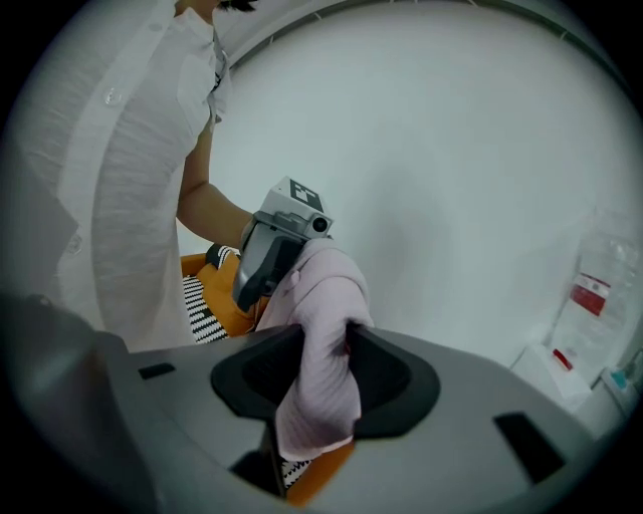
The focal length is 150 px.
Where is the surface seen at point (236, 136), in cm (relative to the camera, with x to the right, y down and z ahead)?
(-74.1, -98.3, 96.1)

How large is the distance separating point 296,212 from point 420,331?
0.649 meters

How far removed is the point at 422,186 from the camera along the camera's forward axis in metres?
0.449

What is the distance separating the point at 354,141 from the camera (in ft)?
1.772

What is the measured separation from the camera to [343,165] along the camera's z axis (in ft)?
1.915

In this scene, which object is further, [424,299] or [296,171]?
[296,171]

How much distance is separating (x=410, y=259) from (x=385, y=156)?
1.310 ft

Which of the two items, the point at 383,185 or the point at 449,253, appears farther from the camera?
the point at 383,185

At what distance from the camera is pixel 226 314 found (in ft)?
2.413

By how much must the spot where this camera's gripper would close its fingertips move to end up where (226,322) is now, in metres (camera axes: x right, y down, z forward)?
(-0.553, 0.336, 0.618)

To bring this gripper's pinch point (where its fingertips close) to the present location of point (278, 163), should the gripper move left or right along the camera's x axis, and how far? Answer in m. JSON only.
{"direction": "left", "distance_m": 0.259}

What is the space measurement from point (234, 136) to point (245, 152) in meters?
0.326

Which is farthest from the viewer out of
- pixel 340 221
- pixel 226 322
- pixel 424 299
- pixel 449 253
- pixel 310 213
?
pixel 226 322

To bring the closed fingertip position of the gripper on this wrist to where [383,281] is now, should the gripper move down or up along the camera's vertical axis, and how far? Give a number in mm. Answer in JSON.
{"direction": "down", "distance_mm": 56}

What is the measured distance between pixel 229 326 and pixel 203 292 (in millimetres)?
405

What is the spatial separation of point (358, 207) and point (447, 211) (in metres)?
0.327

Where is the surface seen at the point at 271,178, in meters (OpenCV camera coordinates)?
(-0.317, -0.446, 0.808)

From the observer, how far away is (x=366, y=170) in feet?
1.773

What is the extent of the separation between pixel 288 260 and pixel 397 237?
467 millimetres

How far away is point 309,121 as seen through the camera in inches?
24.65

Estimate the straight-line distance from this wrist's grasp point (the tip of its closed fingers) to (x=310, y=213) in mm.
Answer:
128

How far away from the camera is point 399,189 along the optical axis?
1.613ft

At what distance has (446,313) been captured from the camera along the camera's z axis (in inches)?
17.99

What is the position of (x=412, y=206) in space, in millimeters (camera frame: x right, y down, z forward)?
(305, -168, 479)

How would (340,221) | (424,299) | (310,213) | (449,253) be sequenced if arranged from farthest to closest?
(340,221), (424,299), (449,253), (310,213)

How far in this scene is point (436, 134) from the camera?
380 mm

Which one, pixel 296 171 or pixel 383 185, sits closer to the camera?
pixel 383 185
